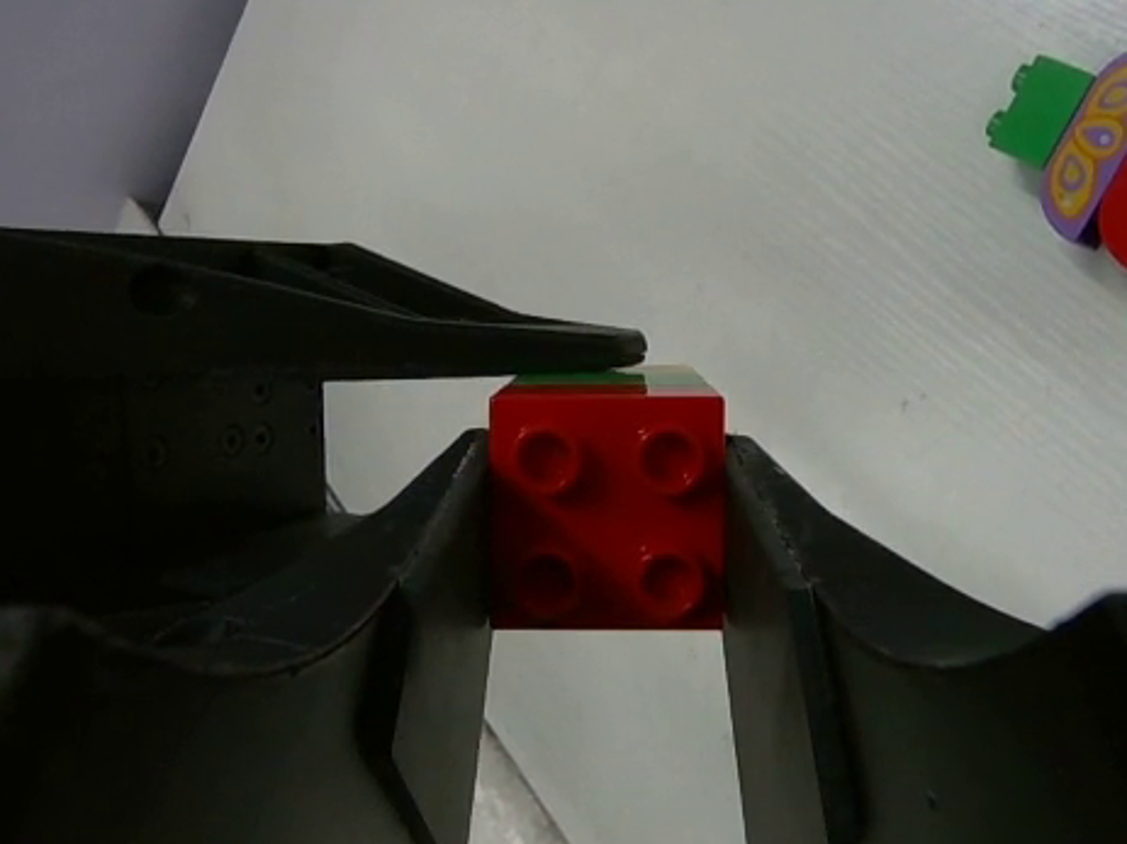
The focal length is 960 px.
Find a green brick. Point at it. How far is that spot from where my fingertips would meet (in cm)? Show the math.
Where the fingertips would meet: pixel (607, 451), depth ≈ 14.9 cm
Green brick: pixel (1050, 88), depth ≈ 29.3 cm
Forward = object depth − fingertip depth = 29.3 − 14.9 = 14.4 cm
Right of the fingertips ≈ 13.6 cm
Down from the fingertips ≈ -9.1 cm
Total distance = √(forward² + right² + down²) = √(14.4² + 13.6² + (-9.1)²) = 21.8 cm
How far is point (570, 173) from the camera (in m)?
0.452
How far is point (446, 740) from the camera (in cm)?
9.8
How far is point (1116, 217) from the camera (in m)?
0.281
